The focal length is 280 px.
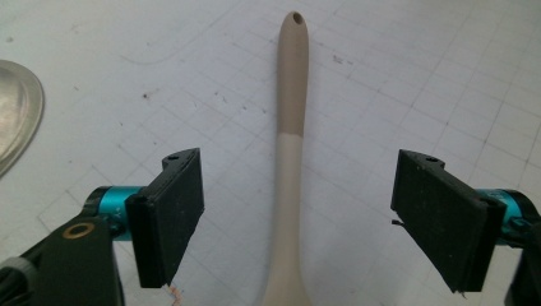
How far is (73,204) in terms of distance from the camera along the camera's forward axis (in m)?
0.163

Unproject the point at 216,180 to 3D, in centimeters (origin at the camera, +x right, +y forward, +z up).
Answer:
(-3.3, 16.7, -1.7)

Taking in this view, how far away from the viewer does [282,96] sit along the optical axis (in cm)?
18.8

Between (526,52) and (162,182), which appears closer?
(162,182)

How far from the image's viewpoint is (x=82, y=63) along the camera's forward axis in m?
0.223

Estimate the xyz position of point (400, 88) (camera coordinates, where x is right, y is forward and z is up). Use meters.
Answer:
(0.091, 0.195, 0.046)

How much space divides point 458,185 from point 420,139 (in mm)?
111

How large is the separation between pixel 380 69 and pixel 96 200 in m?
0.198

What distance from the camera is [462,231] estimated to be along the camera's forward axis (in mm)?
67

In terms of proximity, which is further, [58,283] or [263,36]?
[263,36]

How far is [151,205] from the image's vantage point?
6.8cm

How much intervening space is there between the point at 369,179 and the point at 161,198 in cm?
12.5

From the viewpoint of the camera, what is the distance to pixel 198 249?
5.80 inches

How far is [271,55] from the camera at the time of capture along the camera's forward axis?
0.217 metres

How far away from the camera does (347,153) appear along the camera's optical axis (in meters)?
0.172

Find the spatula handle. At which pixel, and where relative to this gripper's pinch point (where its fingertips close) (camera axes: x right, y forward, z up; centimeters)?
(290, 121), offset (0.3, 6.4, 2.7)

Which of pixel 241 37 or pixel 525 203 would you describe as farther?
pixel 241 37

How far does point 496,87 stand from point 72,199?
0.289 metres
